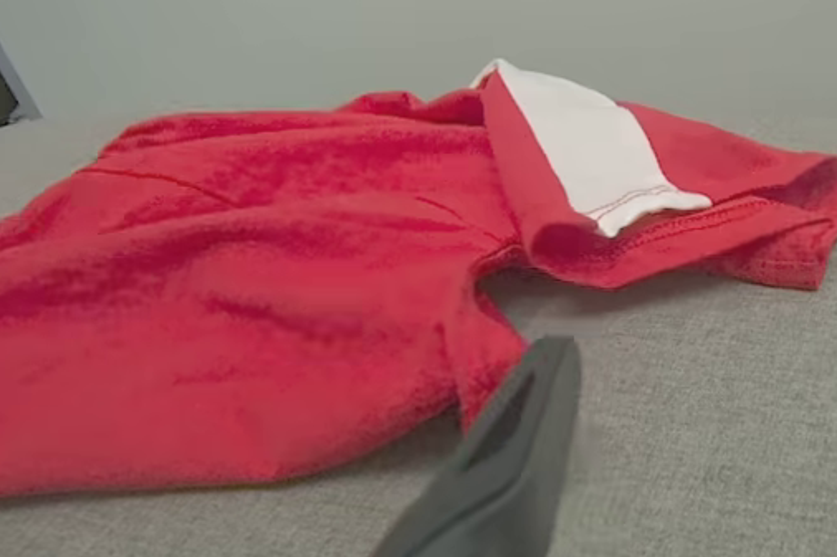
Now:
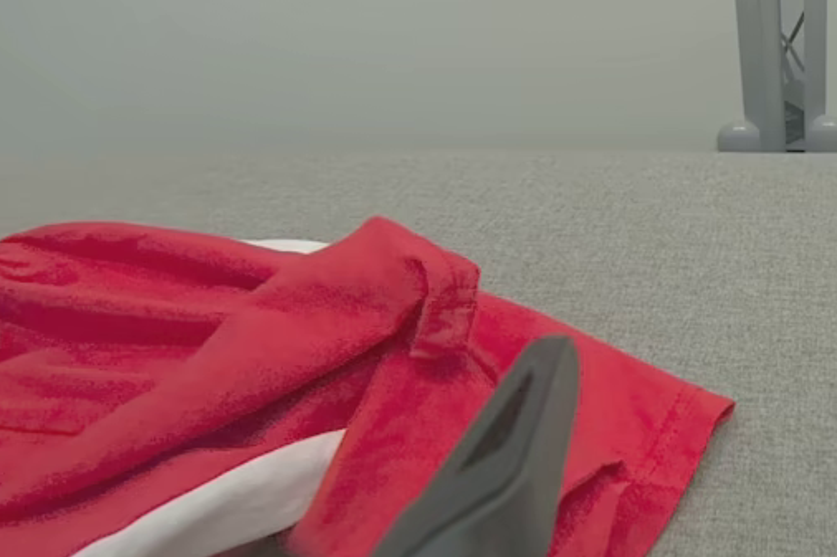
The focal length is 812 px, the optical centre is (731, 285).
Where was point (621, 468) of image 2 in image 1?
out of view
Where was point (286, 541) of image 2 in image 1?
hidden
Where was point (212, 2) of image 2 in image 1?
out of view
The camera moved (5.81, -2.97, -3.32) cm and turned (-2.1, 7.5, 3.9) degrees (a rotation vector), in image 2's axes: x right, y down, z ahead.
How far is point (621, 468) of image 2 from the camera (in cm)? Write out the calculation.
Same point in image 1: out of view, so can't triangulate
Depth by eye ~ 22.3 cm
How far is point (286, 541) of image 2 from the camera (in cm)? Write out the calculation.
Same point in image 1: hidden, so can't triangulate
Depth by eye ~ 21.6 cm
